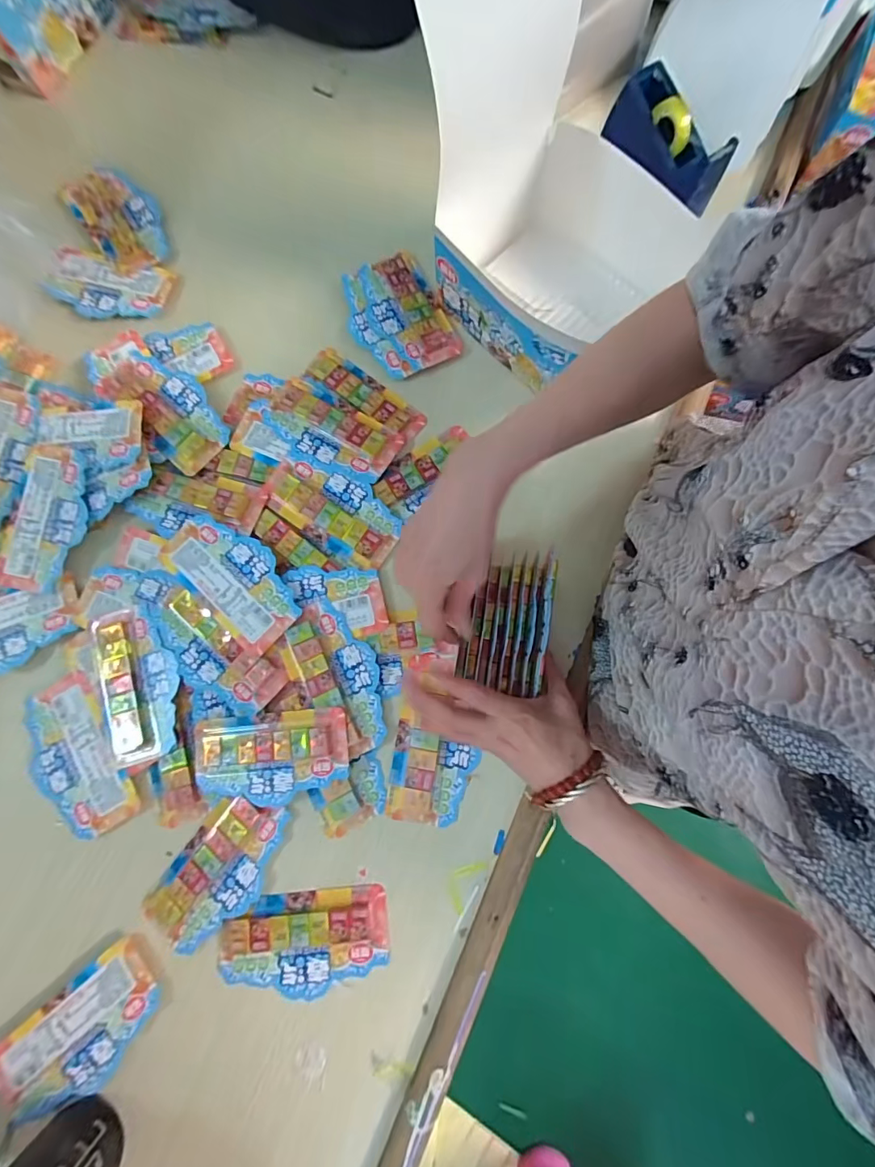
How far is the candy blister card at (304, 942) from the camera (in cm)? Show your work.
Endpoints: (218, 955), (388, 937)
Physical span ≈ 14.6 cm
Span in the image = √((388 - 218)² + (955 - 937)²) = 171 px
Focal length ≈ 460 px
Depth = focal length · physical span / span in the image = 460 · 14.6 / 171 = 39.3 cm
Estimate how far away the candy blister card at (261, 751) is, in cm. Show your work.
Endpoints: (194, 768), (349, 752)
Physical span ≈ 14.0 cm
Span in the image = √((349 - 194)² + (768 - 752)²) = 156 px
Depth = focal length · physical span / span in the image = 460 · 14.0 / 156 = 41.3 cm
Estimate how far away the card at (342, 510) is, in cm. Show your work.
Endpoints: (272, 476), (395, 543)
Physical span ≈ 14.2 cm
Span in the image = √((395 - 272)² + (543 - 476)²) = 140 px
Depth = focal length · physical span / span in the image = 460 · 14.2 / 140 = 46.7 cm
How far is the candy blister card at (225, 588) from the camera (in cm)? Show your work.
Endpoints: (186, 523), (284, 632)
Physical span ≈ 14.2 cm
Span in the image = √((284 - 186)² + (632 - 523)²) = 147 px
Depth = focal length · physical span / span in the image = 460 · 14.2 / 147 = 44.4 cm
